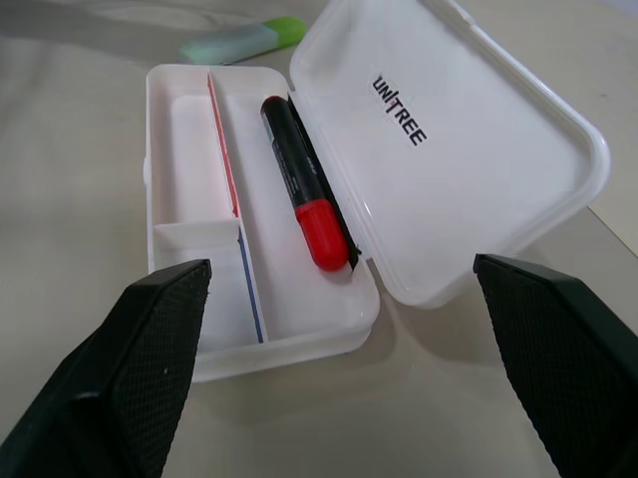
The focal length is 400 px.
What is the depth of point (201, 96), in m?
0.26
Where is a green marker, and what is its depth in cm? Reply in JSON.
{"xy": [233, 45], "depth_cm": 30.8}
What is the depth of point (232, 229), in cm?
17.7
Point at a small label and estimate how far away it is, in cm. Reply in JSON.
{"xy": [395, 109], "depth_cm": 18.6}
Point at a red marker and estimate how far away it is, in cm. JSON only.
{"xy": [315, 214], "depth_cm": 18.4}
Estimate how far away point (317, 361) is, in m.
0.15
